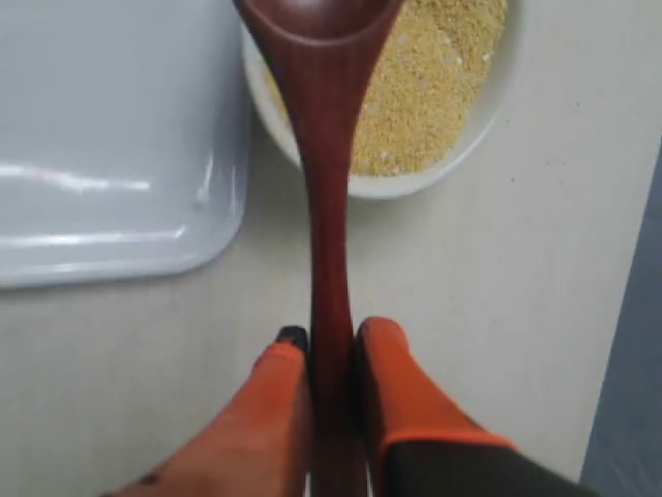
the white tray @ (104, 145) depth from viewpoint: 21.3 cm
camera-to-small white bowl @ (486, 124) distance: 22.9 cm
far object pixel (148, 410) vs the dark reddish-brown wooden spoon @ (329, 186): pixel (148, 410)
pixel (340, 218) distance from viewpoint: 10.0 cm
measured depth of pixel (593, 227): 36.6 cm
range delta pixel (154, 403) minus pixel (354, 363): 14.5 cm
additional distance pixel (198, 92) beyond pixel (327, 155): 12.8 cm
